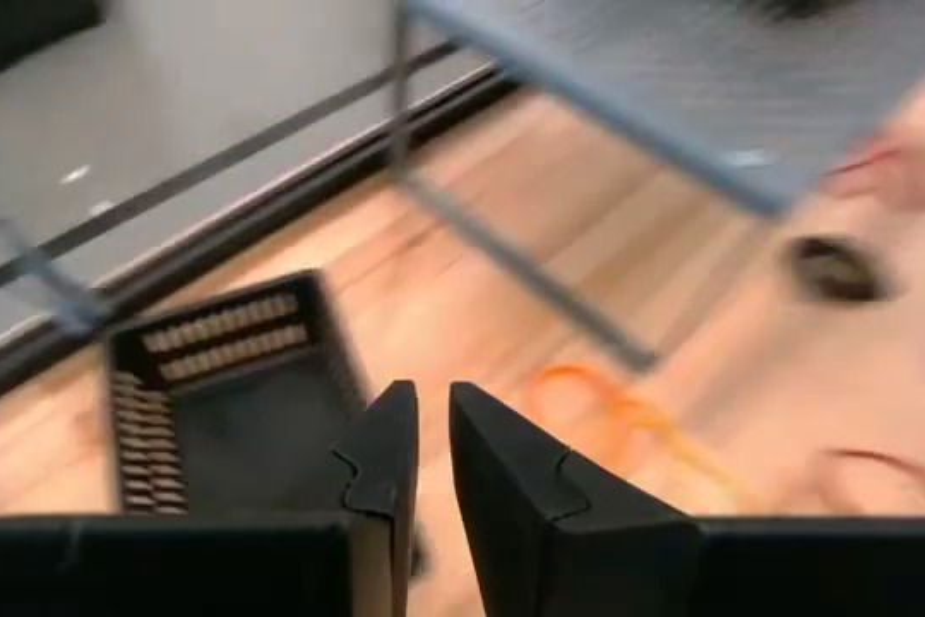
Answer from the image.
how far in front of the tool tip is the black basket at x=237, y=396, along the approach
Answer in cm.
about 18.0 cm
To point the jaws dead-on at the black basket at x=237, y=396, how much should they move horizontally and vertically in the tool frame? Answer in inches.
3.7 in to the left; 3.7 in down
